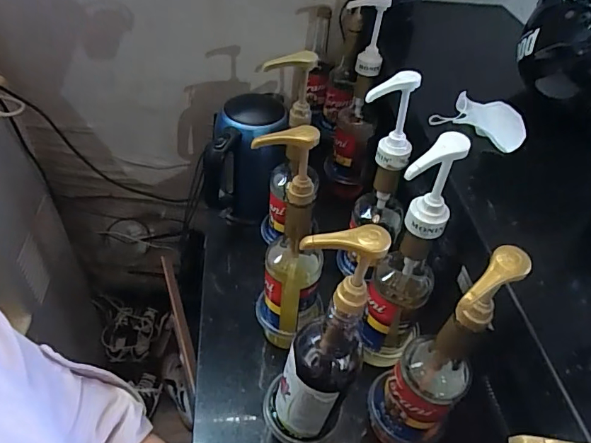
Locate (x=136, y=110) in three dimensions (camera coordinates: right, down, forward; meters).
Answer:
(-0.402, -0.281, 1.116)

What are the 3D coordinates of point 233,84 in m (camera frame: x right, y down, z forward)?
(-0.152, -0.338, 1.094)

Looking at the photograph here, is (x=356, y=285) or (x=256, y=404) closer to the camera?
(x=356, y=285)

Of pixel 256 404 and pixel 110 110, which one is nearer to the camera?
pixel 256 404

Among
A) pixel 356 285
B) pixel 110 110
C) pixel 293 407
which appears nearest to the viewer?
pixel 356 285

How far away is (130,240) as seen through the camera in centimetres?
133.8

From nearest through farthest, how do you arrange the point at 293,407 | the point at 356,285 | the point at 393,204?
1. the point at 356,285
2. the point at 293,407
3. the point at 393,204

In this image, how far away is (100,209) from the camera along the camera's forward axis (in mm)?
1279

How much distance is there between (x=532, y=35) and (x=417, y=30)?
39.7 cm

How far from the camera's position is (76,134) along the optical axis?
1.15 metres

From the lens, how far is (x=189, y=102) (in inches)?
43.47

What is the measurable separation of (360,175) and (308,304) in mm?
402

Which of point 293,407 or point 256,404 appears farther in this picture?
point 256,404

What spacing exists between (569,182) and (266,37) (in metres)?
0.70

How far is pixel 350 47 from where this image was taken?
3.008 ft

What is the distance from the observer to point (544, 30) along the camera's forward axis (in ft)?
1.92

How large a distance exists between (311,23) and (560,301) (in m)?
0.76

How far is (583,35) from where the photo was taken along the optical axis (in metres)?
0.55

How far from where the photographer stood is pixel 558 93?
0.61 meters

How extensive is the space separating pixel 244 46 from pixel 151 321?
977 mm

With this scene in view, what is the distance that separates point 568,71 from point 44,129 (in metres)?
1.13

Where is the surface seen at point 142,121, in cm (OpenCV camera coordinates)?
(-39.4, -25.8, 113.9)

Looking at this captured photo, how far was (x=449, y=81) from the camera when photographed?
836 millimetres
